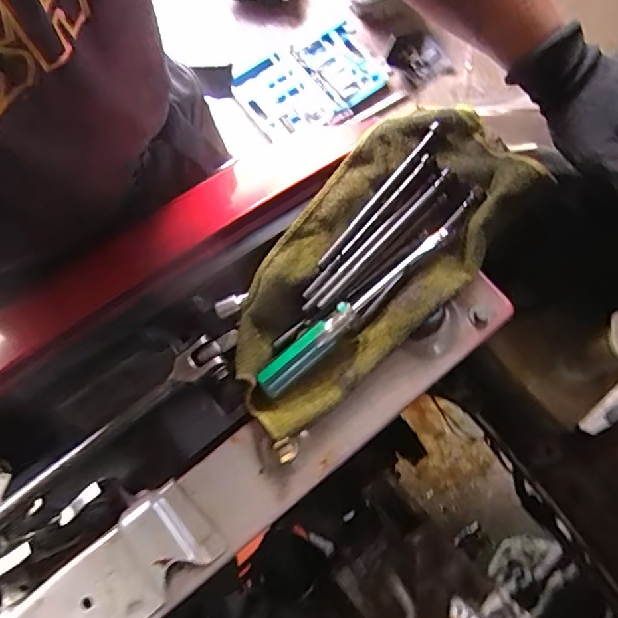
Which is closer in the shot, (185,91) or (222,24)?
(185,91)

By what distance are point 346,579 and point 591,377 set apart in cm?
38.9

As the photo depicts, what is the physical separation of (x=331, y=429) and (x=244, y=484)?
0.075m

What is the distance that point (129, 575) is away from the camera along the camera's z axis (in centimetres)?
37.8

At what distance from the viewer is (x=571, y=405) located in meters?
0.532

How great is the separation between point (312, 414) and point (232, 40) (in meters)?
1.493

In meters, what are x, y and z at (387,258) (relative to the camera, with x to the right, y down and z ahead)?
(0.061, -0.039, 0.410)

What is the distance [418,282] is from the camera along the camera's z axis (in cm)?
40.2

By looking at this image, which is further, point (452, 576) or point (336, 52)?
point (336, 52)

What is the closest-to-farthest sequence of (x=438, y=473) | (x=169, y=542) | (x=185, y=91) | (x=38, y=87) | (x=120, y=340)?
(x=38, y=87)
(x=169, y=542)
(x=120, y=340)
(x=185, y=91)
(x=438, y=473)

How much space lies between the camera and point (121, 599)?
37.7 cm

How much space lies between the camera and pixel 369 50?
1.511 m

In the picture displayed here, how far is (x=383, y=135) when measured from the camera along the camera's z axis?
41.8 centimetres

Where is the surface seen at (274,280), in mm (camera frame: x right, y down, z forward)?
(-27, -22, 409)

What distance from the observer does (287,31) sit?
60.59 inches

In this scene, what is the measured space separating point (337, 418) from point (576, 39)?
1.038 feet

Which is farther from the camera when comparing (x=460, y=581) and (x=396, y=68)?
(x=396, y=68)

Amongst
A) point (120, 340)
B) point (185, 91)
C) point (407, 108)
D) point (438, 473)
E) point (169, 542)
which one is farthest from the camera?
point (407, 108)

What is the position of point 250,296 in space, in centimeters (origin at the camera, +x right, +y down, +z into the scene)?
(-4.6, -1.0, 41.2)

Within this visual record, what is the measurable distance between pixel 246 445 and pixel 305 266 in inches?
5.65

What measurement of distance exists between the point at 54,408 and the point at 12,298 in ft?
0.351

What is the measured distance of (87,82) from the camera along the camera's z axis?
11.58 inches

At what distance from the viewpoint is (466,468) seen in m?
1.269
